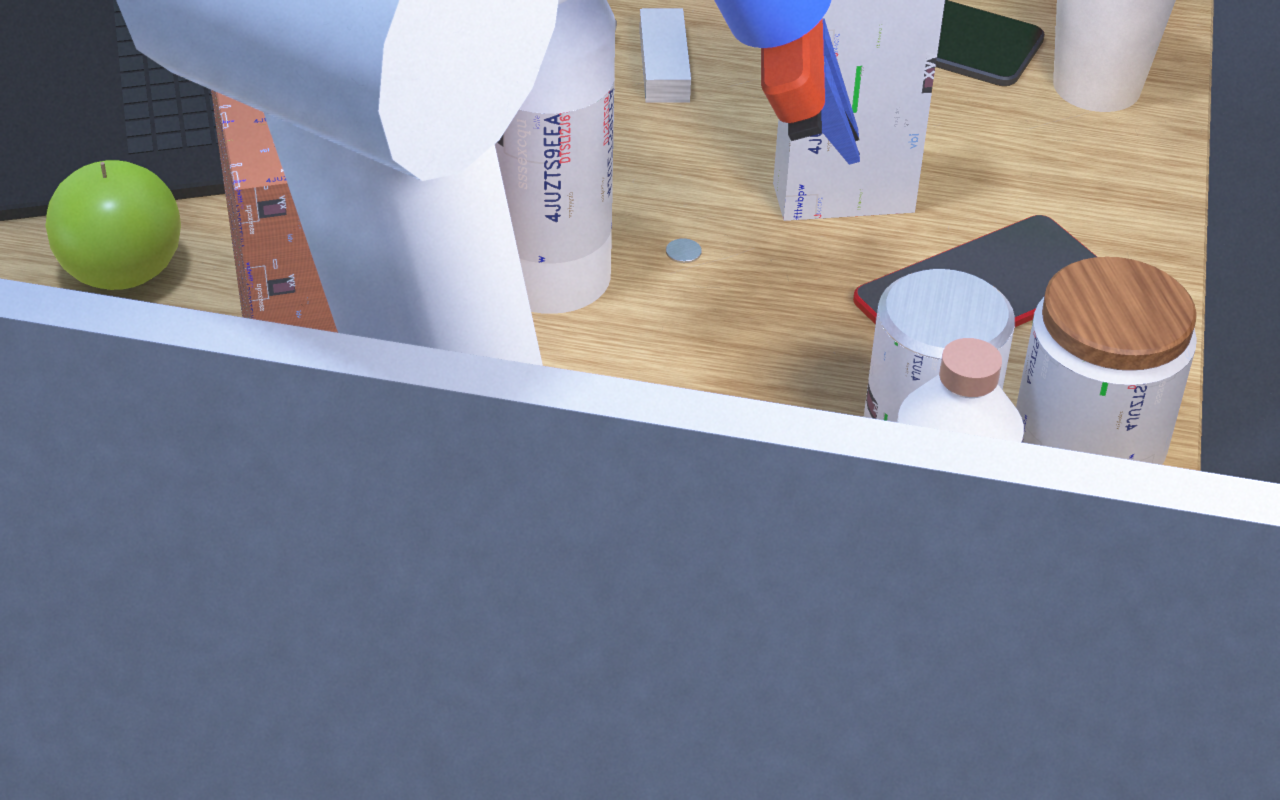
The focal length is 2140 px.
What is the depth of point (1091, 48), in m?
1.448
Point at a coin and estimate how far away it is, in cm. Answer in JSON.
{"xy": [683, 250], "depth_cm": 136.1}
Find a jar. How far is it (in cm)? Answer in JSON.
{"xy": [1108, 360], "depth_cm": 114.9}
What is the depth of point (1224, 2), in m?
3.228
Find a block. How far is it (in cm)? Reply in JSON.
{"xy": [664, 56], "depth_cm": 148.9}
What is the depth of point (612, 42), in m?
1.214
